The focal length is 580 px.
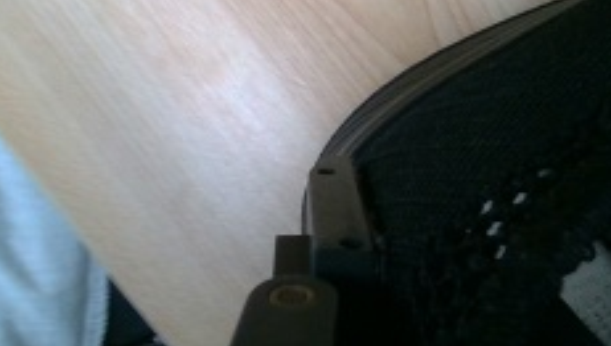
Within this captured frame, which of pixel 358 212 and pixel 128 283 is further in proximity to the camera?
pixel 128 283

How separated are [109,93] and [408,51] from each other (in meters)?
0.086

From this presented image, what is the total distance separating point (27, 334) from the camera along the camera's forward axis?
0.263 meters

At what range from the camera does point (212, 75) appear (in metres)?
0.162

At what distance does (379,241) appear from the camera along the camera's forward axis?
84 millimetres

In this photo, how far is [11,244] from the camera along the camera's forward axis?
0.247m

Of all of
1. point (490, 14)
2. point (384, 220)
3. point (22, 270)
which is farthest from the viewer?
point (22, 270)

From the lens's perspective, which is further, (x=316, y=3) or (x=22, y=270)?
(x=22, y=270)

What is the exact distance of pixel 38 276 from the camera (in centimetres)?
25.3

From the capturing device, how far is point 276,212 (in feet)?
0.556

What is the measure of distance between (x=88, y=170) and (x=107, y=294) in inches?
4.61

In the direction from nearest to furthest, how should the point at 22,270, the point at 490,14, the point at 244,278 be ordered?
the point at 490,14 < the point at 244,278 < the point at 22,270

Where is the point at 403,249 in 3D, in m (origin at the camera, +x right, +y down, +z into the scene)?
(0.014, 0.011, 0.081)

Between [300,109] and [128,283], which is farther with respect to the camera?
[128,283]

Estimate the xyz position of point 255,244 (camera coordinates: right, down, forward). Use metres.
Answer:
(-0.015, 0.021, 0.173)

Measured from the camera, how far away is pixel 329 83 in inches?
6.24

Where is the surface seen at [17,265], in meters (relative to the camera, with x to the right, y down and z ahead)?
(-0.123, 0.040, 0.250)

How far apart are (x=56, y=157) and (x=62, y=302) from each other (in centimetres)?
11.3

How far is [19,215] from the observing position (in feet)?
0.805

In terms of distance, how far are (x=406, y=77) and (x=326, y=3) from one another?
30 millimetres

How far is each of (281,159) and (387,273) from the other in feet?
0.289

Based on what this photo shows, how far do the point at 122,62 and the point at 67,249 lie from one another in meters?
0.120

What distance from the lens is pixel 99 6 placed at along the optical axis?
0.162m
